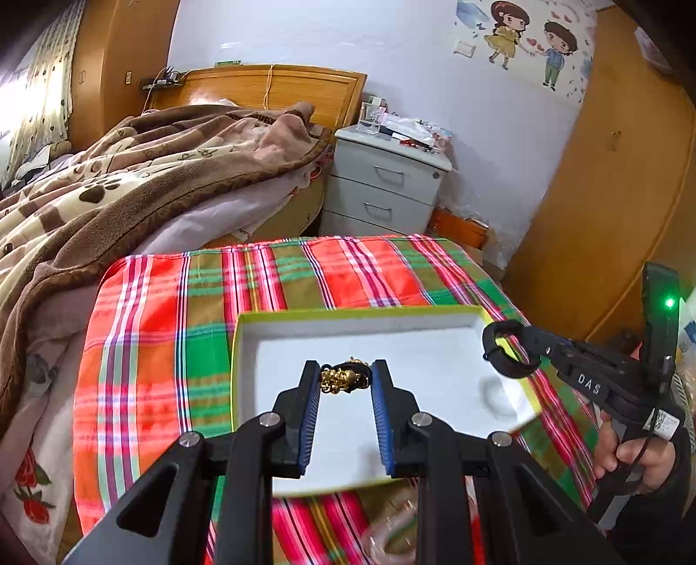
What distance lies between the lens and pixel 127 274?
245mm

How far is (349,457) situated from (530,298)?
1.196 meters

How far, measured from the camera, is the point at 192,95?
1.060 metres

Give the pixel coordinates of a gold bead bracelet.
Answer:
[344,378]

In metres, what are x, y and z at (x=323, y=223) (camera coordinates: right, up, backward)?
(-0.078, 0.290, -0.991)

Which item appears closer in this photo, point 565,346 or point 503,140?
point 565,346

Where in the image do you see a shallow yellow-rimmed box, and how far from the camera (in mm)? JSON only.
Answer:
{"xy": [238, 348], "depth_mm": 209}

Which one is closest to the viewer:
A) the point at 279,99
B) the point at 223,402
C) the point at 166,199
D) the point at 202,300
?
the point at 223,402

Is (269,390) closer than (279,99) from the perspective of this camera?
Yes

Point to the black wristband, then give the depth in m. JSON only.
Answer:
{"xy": [500, 364], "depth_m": 0.178}

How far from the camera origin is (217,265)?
29.7cm

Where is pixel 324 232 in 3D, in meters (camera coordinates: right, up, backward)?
(-0.077, 0.258, -1.008)

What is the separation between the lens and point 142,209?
357 mm

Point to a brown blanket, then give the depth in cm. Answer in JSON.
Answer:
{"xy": [131, 173], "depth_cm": 51.3}

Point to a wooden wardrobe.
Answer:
[618,195]

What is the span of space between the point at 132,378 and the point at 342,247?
0.976 feet

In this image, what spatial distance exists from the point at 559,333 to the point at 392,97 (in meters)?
1.263

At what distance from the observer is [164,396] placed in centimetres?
17.6

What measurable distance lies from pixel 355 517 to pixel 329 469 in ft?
0.145

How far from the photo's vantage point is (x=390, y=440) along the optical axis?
0.068m

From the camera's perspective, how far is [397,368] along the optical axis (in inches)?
9.86

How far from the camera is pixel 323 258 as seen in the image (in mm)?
345
